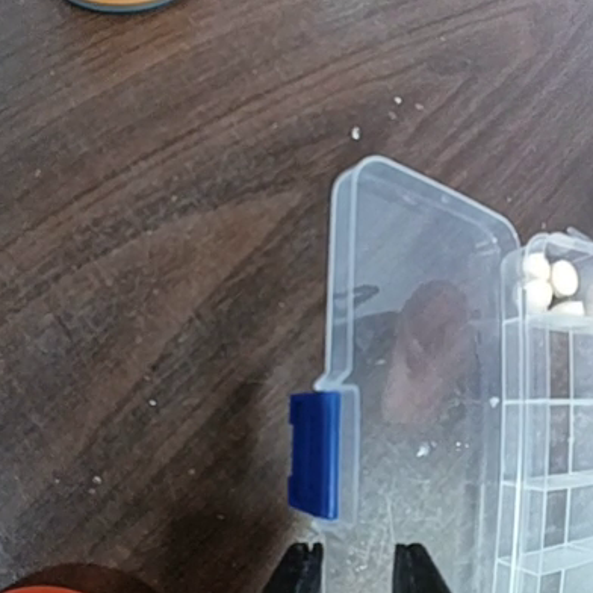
Suppose someone stood far beyond both objects, looking straight back toward the camera. Which would be nearer to them, the flat-open lid or the blue latch?

The flat-open lid.

If the arm drove the camera straight at either of the blue latch or the flat-open lid at the same speed, which would leave less time to stop before impact?

The blue latch.

If I want a cropped picture showing the flat-open lid without the blue latch, should I cut from the right or left side?

Left.

If a line-scan sensor read this frame column by column starting from the right edge, which would it capture first, the flat-open lid or the blue latch?

The flat-open lid.

